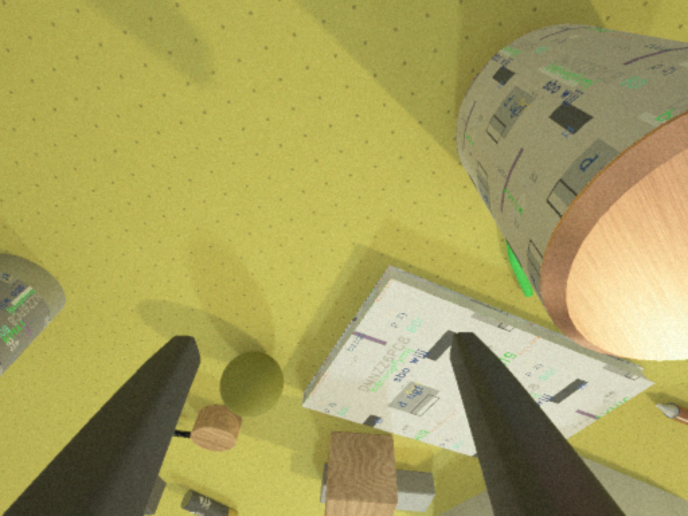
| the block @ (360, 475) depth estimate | 30 cm |
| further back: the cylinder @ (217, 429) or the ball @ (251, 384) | the cylinder |
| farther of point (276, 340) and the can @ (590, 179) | point (276, 340) |
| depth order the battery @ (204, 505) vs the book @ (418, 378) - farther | the battery |
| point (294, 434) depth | 34 cm |
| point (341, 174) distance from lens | 19 cm |
